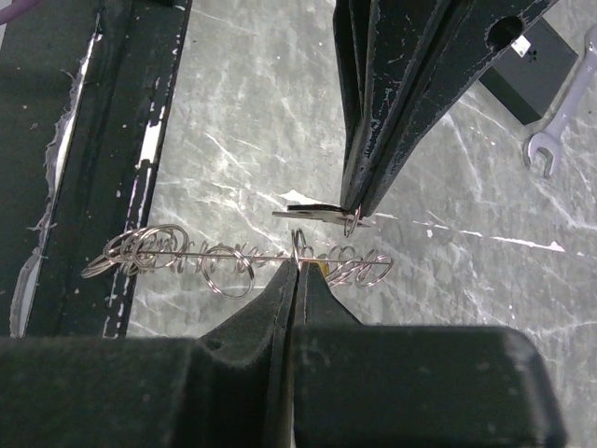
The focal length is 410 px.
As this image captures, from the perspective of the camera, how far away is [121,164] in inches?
12.68

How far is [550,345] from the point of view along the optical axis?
0.420m

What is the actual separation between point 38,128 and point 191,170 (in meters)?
0.112

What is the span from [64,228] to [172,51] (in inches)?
6.49

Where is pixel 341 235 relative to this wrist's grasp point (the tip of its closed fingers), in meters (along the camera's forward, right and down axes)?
(0.217, 0.038, -0.007)

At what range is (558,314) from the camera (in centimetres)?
42.7

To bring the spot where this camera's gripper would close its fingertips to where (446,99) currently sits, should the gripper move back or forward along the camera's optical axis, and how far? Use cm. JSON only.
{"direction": "back", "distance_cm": 3.5}

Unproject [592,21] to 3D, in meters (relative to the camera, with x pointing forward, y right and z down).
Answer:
(0.481, 0.367, -0.252)

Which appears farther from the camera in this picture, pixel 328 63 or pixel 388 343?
pixel 328 63

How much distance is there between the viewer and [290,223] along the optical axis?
35.5 cm

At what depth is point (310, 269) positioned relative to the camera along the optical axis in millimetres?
134

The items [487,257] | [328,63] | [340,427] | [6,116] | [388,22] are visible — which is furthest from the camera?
[487,257]

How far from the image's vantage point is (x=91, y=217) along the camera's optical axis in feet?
1.025

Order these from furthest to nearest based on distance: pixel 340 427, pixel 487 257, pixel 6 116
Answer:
pixel 487 257 > pixel 6 116 > pixel 340 427

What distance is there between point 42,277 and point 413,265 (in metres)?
0.307

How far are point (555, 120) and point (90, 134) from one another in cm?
47.1

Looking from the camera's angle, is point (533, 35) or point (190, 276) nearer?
point (190, 276)

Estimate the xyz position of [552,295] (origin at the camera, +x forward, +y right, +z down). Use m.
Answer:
(0.427, 0.278, 0.078)

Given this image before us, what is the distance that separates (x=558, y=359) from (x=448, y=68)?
1.440 ft

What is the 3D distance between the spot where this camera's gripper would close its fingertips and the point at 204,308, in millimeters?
202

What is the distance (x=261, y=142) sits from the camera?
355 millimetres

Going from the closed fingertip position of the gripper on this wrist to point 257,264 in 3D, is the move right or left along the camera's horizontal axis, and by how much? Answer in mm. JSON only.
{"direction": "left", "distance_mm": 35}

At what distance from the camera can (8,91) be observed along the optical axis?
302 millimetres

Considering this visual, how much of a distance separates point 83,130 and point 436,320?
1.139ft

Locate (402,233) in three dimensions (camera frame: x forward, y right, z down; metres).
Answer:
(0.384, 0.100, 0.009)

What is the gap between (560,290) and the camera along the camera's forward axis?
0.430 meters

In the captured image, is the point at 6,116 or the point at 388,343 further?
the point at 6,116
